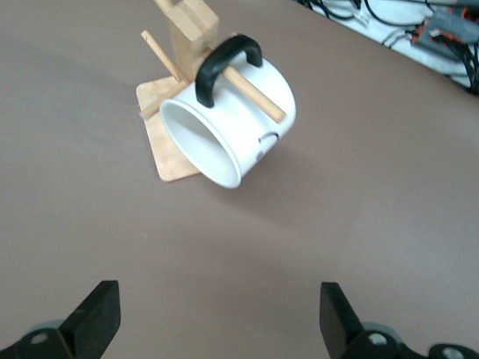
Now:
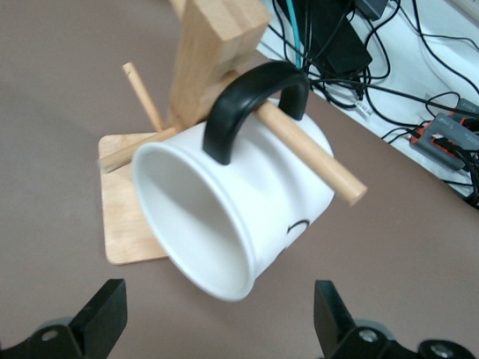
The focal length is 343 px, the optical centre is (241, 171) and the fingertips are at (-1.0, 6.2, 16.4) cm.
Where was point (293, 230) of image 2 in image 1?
[264, 140]
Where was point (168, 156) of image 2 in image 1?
[178, 107]
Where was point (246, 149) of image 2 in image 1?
[224, 94]
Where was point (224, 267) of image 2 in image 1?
[229, 169]
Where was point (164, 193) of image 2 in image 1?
[184, 127]
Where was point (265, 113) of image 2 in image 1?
[227, 74]
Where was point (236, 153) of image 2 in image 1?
[217, 98]
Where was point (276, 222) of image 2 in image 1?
[250, 137]
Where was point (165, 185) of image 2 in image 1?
[184, 122]
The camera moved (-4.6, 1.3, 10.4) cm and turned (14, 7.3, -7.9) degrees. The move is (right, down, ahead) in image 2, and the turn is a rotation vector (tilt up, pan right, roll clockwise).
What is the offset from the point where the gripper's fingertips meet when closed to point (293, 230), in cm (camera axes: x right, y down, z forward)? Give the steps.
Match in image 1: (264, 140)
Lens distortion: small
Corrected for the turn = (264, 140) rotated by (-14, -7.3, 7.9) degrees = (218, 225)
Disparity in x = 218 − 293 = -75 px
Pixels from centre = 218 − 241 = -23 px
Depth = (focal length × move right − pixels from centre × move ahead) ÷ disparity = (343 × (-4.6) − (-23) × 10.4) ÷ (-75) = (-1577.8 − (-239.2)) ÷ (-75) = -1338.6 ÷ (-75) = 17.8 cm
Right of the camera = (x − centre x) × depth ÷ focal length = (293 − 241) × 17.8 ÷ 343 = 2.7 cm
Down from the camera = (y − centre y) × depth ÷ focal length = (230 − 171) × 17.8 ÷ 343 = 3.1 cm
Offset = (right, down, depth) − fingertips = (2.7, 3.1, 17.8) − (-1.0, 6.2, 16.4) = (3.7, -3.1, 1.4) cm
Would closing now pinch that exact spot? no
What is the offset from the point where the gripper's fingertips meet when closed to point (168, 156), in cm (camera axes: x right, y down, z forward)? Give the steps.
Match in image 1: (178, 107)
Lens distortion: small
Corrected for the turn = (178, 107) rotated by (-14, -7.3, 7.9) degrees = (137, 180)
Disparity in x = 137 − 168 = -31 px
Pixels from centre = 137 − 241 = -104 px
Depth = (focal length × move right − pixels from centre × move ahead) ÷ disparity = (343 × (-4.6) − (-104) × 10.4) ÷ (-31) = (-1577.8 − (-1081.6)) ÷ (-31) = -496.2 ÷ (-31) = 16.0 cm
Right of the camera = (x − centre x) × depth ÷ focal length = (168 − 241) × 16.0 ÷ 343 = -3.4 cm
Down from the camera = (y − centre y) × depth ÷ focal length = (156 − 171) × 16.0 ÷ 343 = -0.7 cm
Offset = (right, down, depth) − fingertips = (-3.4, -0.7, 16.0) − (-1.0, 6.2, 16.4) = (-2.4, -6.9, -0.4) cm
Would closing now pinch that exact spot? no
